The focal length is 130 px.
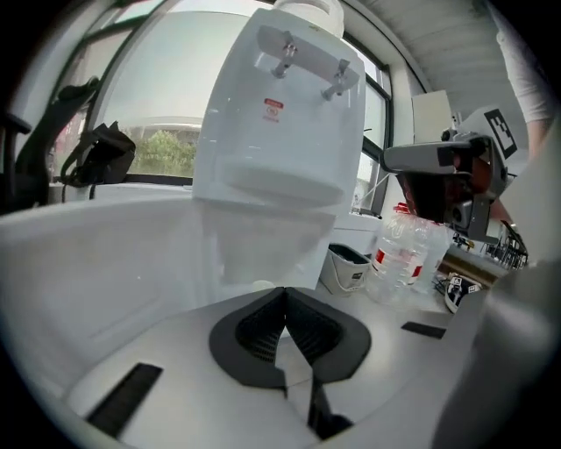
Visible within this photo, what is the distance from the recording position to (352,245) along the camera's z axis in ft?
2.792

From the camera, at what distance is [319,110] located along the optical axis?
0.211 metres

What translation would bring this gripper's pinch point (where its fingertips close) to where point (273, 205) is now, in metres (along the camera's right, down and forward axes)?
(-0.018, -0.085, 0.099)

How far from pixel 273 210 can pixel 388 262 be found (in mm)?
637

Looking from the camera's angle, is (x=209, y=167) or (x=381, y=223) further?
(x=381, y=223)

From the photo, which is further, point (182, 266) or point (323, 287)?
point (323, 287)

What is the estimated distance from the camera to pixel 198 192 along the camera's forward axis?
6.49 inches

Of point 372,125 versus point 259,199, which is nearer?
point 259,199

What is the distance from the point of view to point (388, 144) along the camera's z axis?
3.516 ft

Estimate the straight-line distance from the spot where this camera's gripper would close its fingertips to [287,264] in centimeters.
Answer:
21.1

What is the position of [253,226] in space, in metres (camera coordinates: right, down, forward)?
(-0.052, 0.003, 0.256)

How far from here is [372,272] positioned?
601 mm

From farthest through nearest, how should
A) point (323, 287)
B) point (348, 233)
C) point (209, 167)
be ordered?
point (348, 233) > point (323, 287) > point (209, 167)

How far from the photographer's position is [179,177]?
604 mm

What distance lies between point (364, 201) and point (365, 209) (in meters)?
0.091

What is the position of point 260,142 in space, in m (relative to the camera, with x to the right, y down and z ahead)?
(-0.032, -0.137, 0.196)

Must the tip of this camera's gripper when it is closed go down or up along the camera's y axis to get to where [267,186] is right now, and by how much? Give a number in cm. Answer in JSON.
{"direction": "up", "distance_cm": 11.0}

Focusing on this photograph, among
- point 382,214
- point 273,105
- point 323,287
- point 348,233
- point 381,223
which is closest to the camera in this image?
point 273,105

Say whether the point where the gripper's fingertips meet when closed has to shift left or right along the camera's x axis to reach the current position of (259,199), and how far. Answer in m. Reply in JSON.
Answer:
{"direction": "left", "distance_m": 0.040}

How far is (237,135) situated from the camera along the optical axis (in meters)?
0.175

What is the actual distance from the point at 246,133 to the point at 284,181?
0.102m

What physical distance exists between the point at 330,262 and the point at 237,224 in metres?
0.523

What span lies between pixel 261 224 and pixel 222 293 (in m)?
0.180

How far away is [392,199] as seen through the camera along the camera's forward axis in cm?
113.1

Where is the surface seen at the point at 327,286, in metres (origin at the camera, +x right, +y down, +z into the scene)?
(0.242, 0.315, 0.626)

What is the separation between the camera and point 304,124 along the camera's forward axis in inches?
8.32

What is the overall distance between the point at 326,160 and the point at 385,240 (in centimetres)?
58.9
